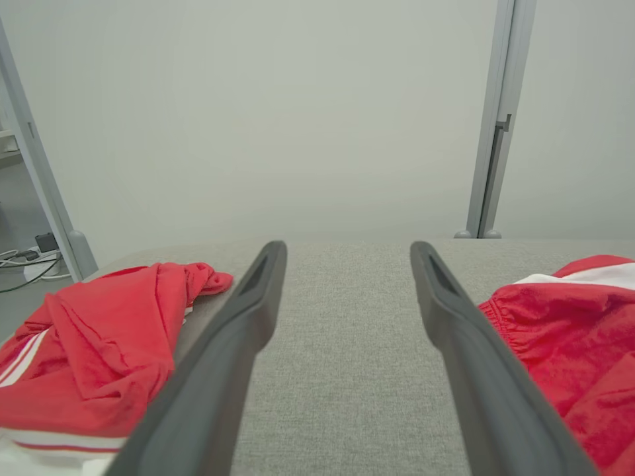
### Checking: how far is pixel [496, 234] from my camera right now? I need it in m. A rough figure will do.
0.71

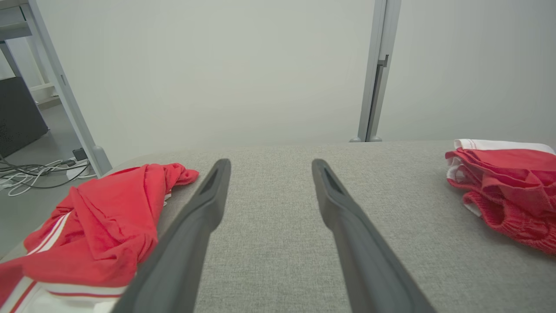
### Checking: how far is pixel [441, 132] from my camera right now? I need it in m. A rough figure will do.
0.71

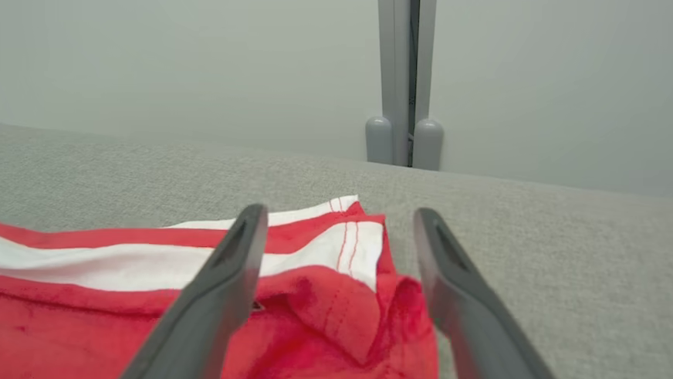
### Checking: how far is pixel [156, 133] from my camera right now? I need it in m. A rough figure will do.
0.71

